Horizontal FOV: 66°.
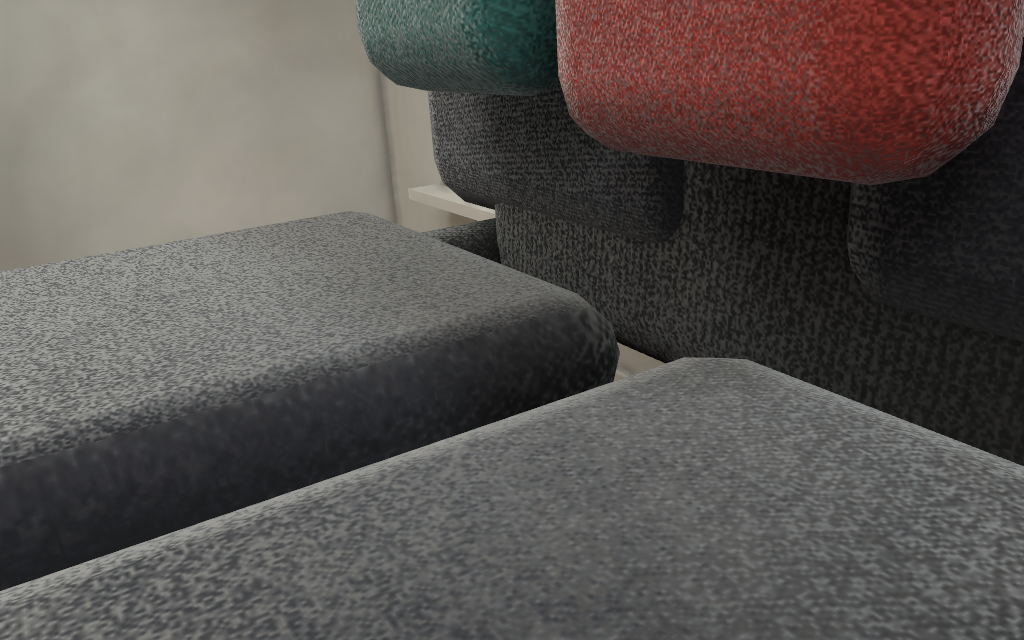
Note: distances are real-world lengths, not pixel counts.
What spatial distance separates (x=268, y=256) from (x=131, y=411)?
15.71 inches

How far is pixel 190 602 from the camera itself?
35.0 cm

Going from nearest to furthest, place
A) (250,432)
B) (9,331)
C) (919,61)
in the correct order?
1. (919,61)
2. (250,432)
3. (9,331)

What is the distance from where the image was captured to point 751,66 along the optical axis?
43.9 centimetres

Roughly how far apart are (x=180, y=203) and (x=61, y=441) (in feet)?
6.820

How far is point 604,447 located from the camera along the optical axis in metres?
0.456

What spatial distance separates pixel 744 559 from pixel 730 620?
0.135 ft

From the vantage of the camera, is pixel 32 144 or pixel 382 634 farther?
pixel 32 144

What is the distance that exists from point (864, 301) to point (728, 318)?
151mm

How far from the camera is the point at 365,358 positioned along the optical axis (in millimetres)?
623

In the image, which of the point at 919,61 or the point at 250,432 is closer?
the point at 919,61

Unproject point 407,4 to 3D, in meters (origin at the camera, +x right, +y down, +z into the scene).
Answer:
(-0.100, -0.302, 0.760)

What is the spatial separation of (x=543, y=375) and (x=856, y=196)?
0.930 ft

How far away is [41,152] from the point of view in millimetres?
2197

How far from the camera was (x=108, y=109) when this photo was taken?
225.6 centimetres

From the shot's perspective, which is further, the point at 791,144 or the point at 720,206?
the point at 720,206

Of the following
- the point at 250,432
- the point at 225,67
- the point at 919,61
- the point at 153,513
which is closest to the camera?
the point at 919,61

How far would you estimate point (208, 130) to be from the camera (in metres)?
2.411

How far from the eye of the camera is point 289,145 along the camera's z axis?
2551 millimetres

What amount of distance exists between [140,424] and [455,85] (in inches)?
17.12

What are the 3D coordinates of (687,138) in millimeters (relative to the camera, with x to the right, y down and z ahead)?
(114, -117, 514)

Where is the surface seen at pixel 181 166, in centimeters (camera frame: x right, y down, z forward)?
(-99.8, -46.3, 239.7)

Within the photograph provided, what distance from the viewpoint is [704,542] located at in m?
0.367
